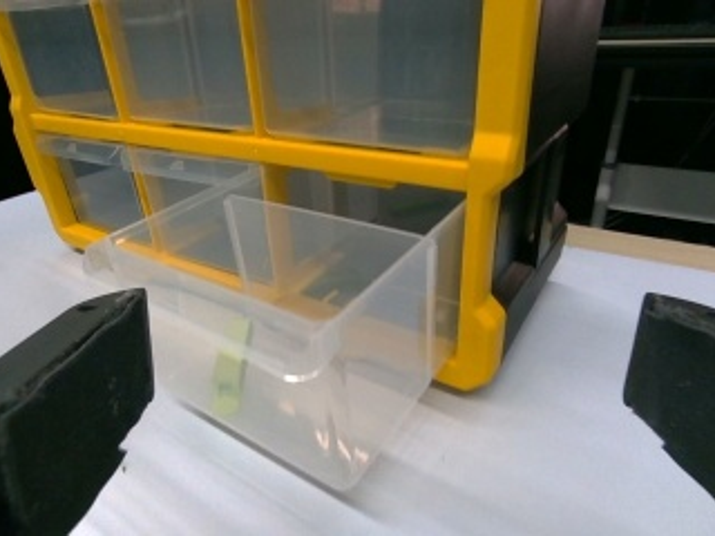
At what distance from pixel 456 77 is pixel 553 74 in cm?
4.5

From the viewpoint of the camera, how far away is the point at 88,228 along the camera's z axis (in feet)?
1.36

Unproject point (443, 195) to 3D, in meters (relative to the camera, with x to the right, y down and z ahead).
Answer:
(0.037, -0.032, 0.215)

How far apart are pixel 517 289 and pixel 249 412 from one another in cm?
14.3

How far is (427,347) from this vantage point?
0.21 metres

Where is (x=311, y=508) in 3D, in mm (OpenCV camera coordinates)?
(-19, 97, 196)

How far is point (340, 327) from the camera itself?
0.14 meters

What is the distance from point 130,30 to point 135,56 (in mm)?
15

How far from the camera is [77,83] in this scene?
0.33m

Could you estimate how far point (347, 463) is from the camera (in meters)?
0.18

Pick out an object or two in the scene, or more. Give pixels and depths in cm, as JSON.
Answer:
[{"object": "organiser", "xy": [490, 202], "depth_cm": 19.9}]

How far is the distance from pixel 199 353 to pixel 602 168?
1.56 m

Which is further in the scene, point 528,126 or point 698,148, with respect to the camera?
point 698,148

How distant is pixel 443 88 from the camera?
0.20 m

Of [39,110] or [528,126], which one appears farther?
[39,110]

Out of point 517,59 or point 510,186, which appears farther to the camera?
point 510,186

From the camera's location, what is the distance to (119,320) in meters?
0.08

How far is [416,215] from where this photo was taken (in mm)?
230
